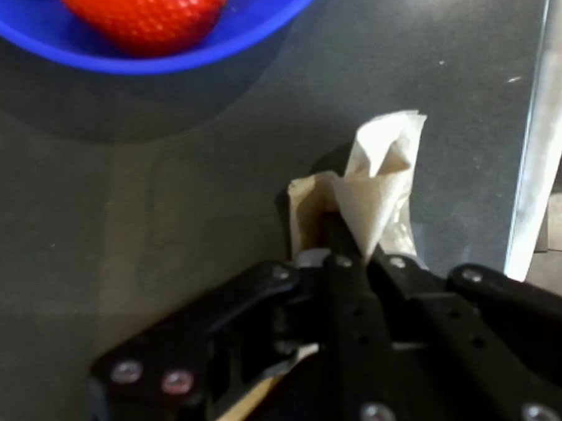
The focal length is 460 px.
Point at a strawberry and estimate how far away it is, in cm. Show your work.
Pixel: (145, 10)
Edges: (75, 15), (219, 15)
Size in pixels = 219 − 75 = 144 px
Real size ≈ 4.1 cm
Depth = focal length × real size / size in pixels = 460 × 4.1 / 144 = 13.1 cm
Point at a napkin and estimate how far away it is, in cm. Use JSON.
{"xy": [379, 185], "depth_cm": 13.6}
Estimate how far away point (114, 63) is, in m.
0.126
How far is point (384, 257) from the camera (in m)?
0.131
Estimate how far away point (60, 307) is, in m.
0.178
